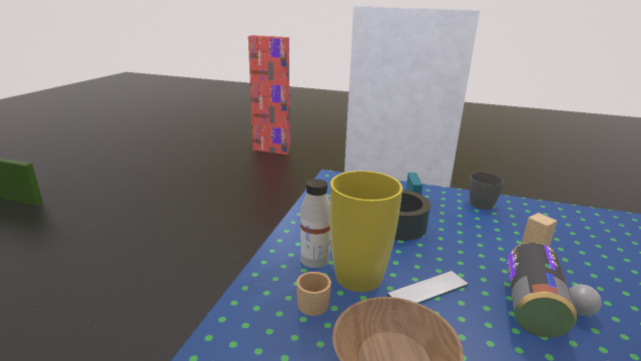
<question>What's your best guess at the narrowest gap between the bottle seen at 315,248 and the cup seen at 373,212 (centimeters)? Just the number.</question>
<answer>0.9</answer>
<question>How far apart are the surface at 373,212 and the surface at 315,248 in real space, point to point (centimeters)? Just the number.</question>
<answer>13.7</answer>
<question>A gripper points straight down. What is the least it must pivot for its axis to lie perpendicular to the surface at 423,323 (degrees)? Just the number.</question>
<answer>46</answer>
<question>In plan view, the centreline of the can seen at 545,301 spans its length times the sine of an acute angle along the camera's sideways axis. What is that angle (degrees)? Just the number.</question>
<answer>18</answer>
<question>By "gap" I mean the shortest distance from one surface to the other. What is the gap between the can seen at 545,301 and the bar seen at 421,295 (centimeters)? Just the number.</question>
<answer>5.5</answer>
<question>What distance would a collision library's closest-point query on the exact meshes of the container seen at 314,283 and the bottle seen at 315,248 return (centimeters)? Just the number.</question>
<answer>5.9</answer>
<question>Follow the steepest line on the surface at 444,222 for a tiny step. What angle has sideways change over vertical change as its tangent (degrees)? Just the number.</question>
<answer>90</answer>
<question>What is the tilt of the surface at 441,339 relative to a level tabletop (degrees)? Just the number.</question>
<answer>46</answer>
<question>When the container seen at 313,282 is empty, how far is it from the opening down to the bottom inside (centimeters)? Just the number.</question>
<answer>3.5</answer>
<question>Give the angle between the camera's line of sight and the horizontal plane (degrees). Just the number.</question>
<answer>24</answer>
